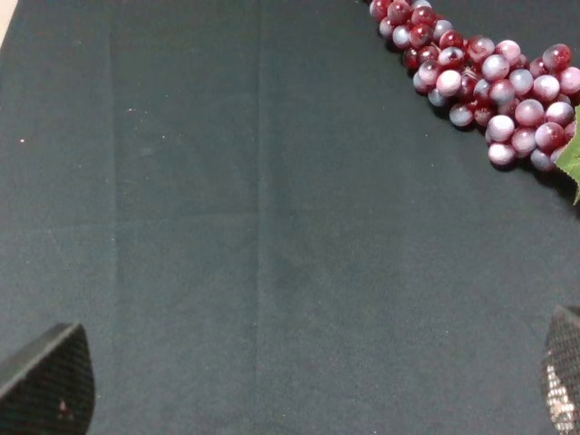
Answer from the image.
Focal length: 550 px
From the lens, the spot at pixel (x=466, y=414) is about 33.1cm away.
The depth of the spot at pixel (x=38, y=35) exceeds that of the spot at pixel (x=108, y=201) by 9.2cm.
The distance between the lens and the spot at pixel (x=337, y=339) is 35.5cm.
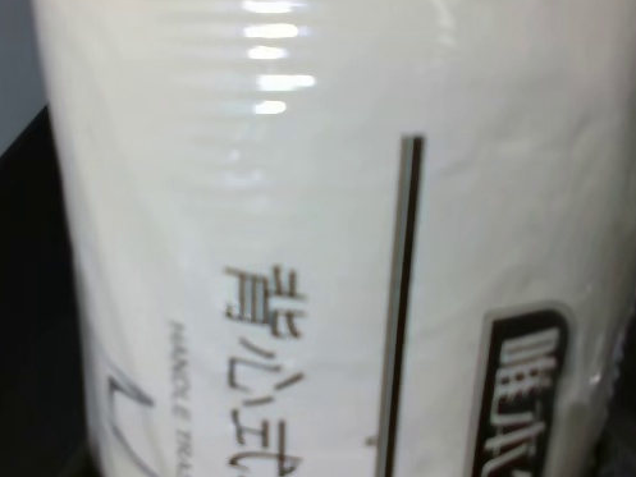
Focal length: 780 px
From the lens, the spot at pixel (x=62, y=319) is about 46.3cm away.
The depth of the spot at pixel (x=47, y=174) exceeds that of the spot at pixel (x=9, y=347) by 7.2cm.
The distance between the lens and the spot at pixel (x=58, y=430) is 42.4cm.
